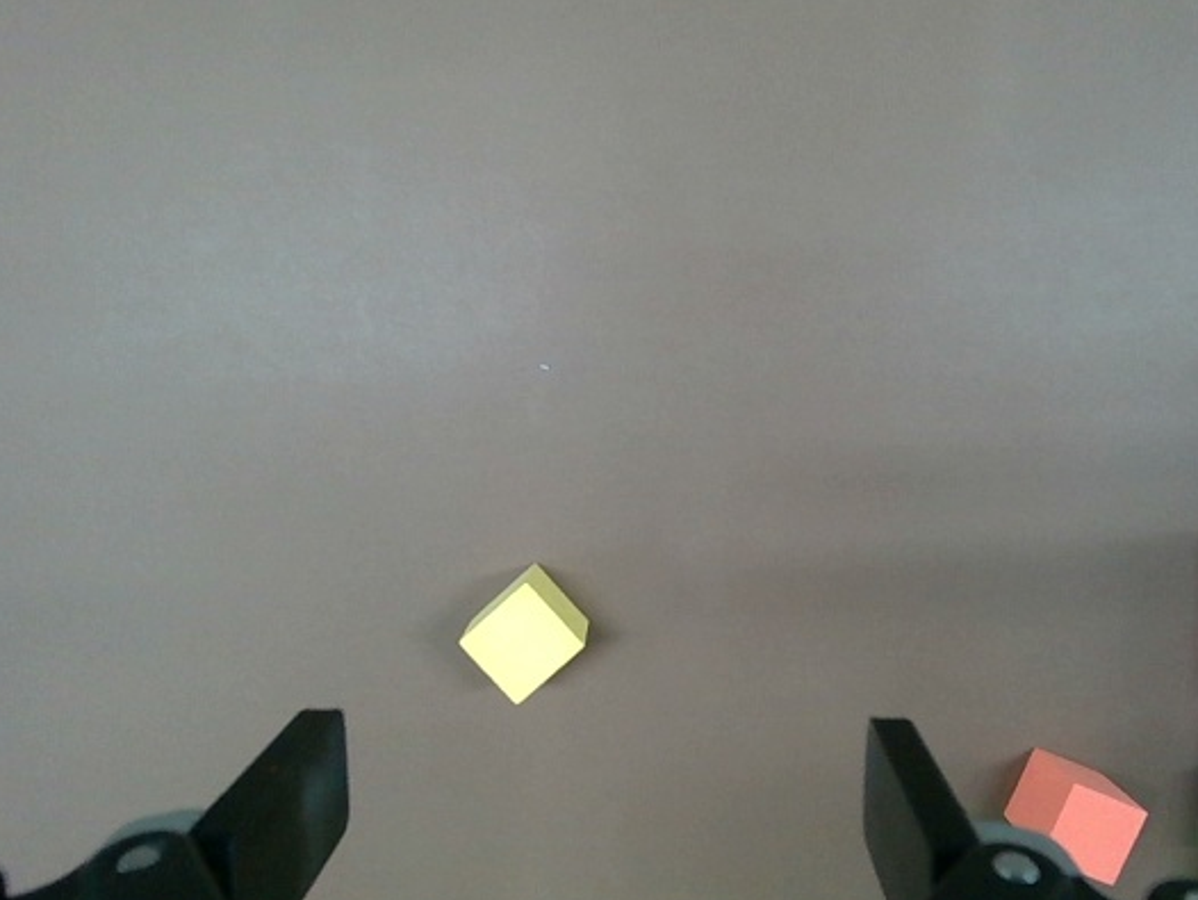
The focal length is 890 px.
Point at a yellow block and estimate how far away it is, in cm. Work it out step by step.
Position in the image: (527, 634)
Edge pixels: (486, 671), (567, 598)
Apparent size = sqrt((567 - 486)**2 + (671 - 598)**2) = 109 px
Real size ~ 7.4 cm
Depth = focal length * real size / apparent size = 890 * 7.4 / 109 = 60.4 cm
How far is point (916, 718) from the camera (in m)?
0.68
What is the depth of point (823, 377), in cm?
65.5
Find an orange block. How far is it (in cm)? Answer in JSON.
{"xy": [1062, 800], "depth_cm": 62.7}
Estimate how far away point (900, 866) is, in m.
0.13
